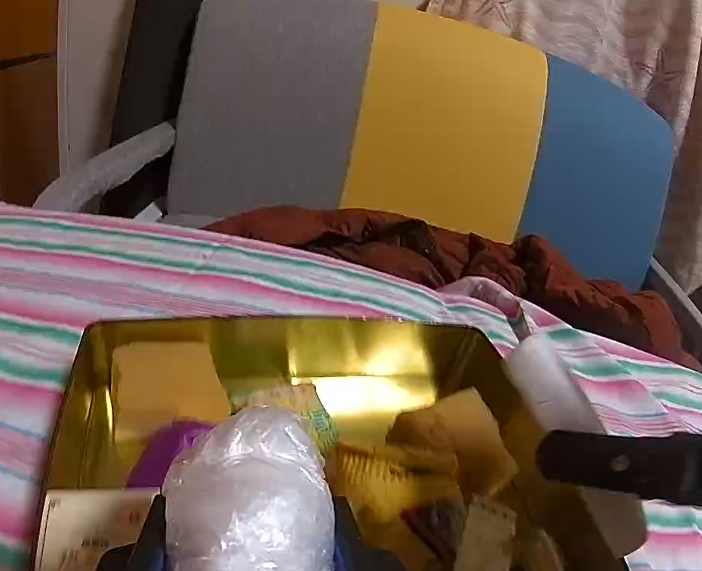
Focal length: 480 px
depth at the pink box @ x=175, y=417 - not in frame
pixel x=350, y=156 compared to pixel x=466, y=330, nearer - pixel x=466, y=330
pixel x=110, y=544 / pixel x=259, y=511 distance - 103 millimeters
